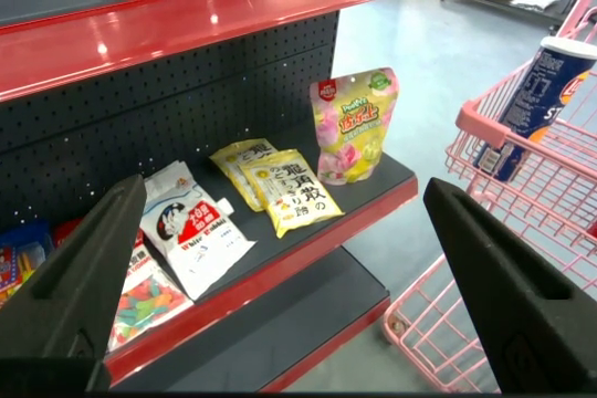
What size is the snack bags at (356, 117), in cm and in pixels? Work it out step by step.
Physical span ≈ 20.4 cm
Edges: (353, 73), (362, 180)
Span in the image = √((362 - 353)² + (180 - 73)²) = 107 px
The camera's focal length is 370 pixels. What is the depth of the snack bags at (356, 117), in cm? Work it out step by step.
Depth = focal length × physical span / span in the image = 370 × 20.4 / 107 = 70.5 cm
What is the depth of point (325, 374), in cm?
92.6
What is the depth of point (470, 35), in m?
2.529
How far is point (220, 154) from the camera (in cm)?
76.6
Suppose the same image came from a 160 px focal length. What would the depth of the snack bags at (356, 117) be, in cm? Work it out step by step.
Depth = focal length × physical span / span in the image = 160 × 20.4 / 107 = 30.5 cm
